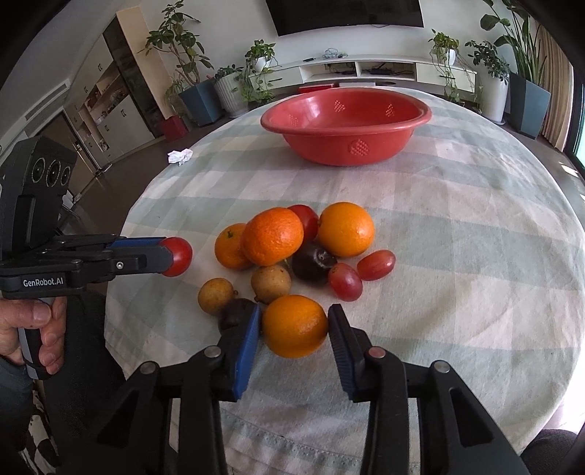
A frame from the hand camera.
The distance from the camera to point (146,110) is 224 cm.
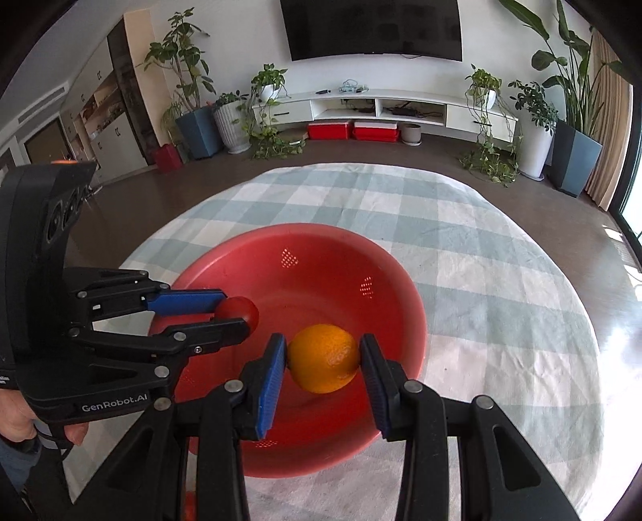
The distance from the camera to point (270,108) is 160 cm.
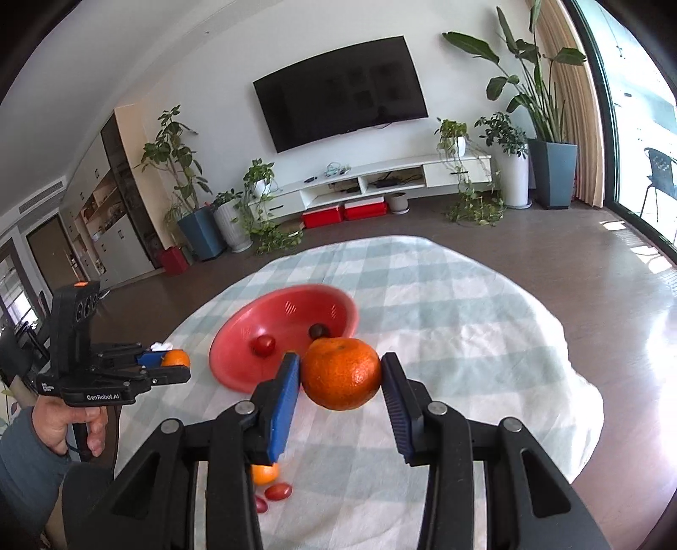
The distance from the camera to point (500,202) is 160 cm.
